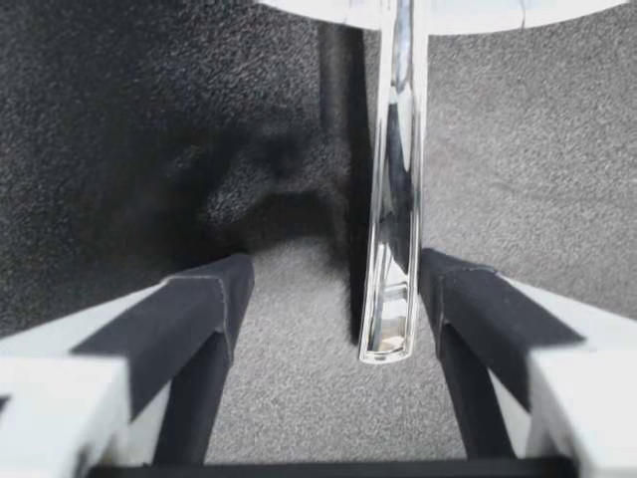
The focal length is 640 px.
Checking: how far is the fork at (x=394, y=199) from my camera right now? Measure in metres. Roughly 0.142 metres.
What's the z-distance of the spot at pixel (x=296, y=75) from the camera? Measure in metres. Roughly 0.145 metres.
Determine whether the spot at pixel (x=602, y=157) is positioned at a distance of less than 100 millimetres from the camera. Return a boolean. False
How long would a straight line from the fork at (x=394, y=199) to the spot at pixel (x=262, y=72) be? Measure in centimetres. Roughly 4.1 centimetres.
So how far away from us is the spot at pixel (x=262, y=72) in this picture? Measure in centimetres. Roughly 14.3 centimetres.
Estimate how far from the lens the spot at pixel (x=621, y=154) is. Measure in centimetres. Roughly 17.5 centimetres.
